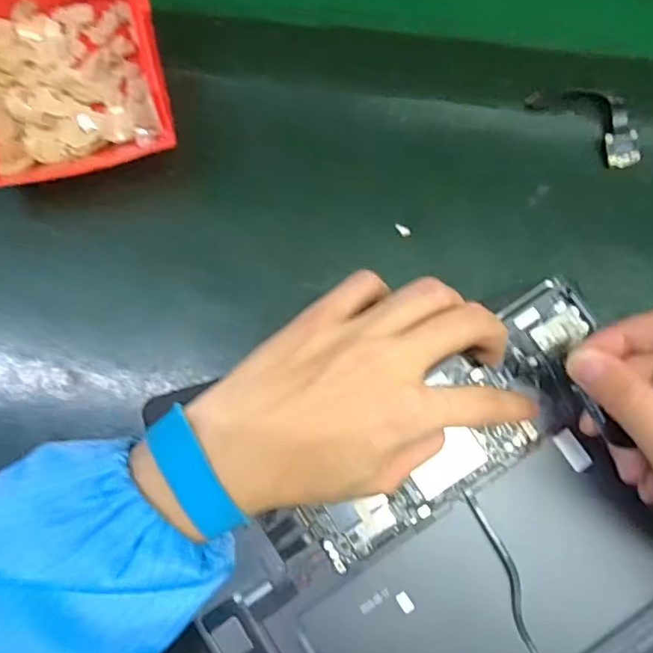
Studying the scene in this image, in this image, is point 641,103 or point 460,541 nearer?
point 460,541

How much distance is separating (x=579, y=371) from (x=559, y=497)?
74mm

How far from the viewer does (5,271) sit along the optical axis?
315 mm

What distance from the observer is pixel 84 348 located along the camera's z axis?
12.23 inches

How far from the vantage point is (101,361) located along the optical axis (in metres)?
0.310

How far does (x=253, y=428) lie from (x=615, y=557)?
0.199 metres

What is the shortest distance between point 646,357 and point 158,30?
334 millimetres

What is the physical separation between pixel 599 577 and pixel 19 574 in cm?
26.8

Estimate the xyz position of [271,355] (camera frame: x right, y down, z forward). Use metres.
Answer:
(-0.026, 0.014, 0.252)

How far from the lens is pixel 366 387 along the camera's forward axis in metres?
0.233

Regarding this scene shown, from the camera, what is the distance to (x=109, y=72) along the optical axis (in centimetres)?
33.5

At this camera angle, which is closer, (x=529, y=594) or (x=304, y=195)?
(x=529, y=594)

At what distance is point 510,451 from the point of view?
0.942 feet

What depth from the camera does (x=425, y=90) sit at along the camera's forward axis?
0.348m

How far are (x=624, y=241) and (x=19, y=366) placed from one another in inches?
14.29

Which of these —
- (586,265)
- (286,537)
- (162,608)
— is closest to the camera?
(162,608)

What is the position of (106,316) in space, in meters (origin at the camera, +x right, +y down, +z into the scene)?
(-0.129, -0.005, 0.314)

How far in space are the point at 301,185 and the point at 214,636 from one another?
0.257 metres

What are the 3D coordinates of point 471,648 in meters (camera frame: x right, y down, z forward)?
(0.071, 0.160, 0.268)

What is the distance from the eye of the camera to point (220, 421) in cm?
23.0

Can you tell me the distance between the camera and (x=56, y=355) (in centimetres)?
30.9

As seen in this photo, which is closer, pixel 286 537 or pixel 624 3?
pixel 286 537

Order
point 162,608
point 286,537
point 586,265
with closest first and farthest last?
point 162,608 < point 286,537 < point 586,265
